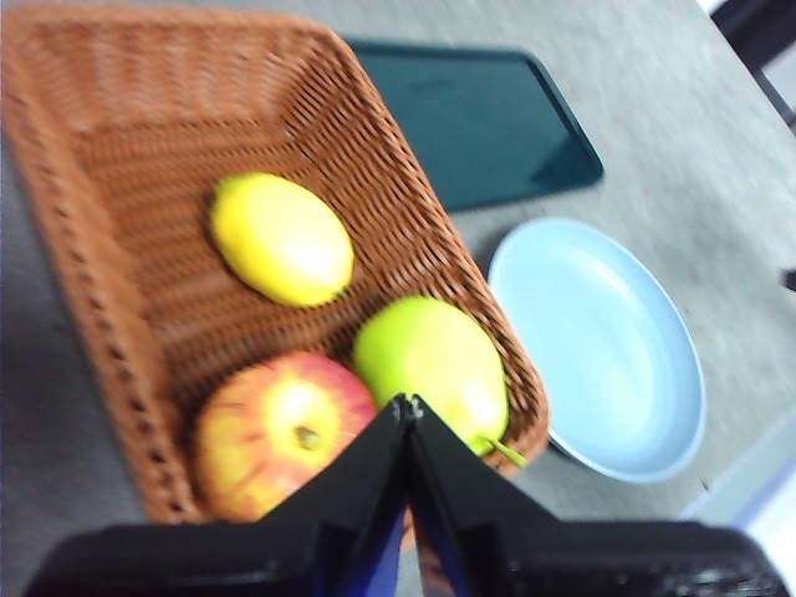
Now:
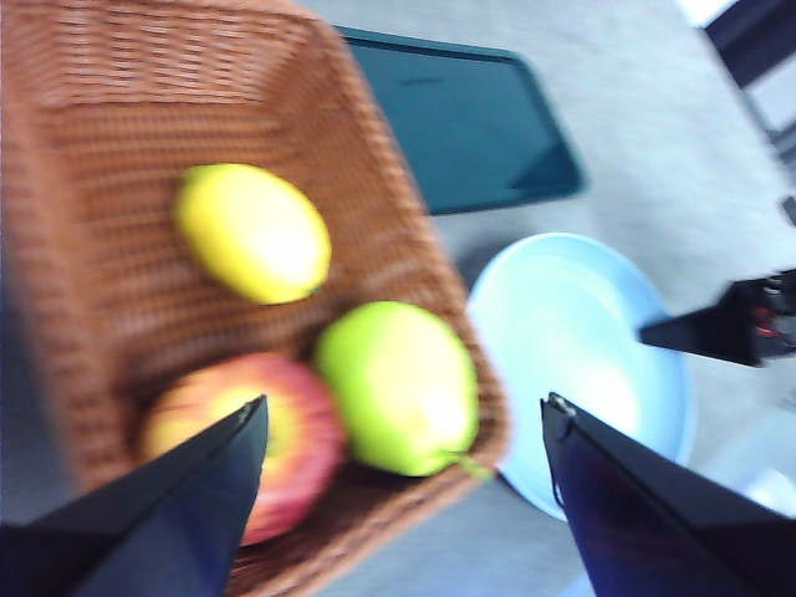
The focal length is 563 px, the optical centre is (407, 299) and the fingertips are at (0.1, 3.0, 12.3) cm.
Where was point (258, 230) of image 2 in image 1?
[288, 236]
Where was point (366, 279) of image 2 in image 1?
[392, 277]
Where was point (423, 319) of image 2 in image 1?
[454, 314]
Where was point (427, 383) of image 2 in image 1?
[461, 375]
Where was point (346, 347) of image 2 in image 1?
[381, 343]
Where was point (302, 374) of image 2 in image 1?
[341, 371]
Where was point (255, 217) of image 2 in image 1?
[284, 223]
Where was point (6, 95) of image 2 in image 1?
[40, 123]
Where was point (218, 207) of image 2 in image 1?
[249, 217]
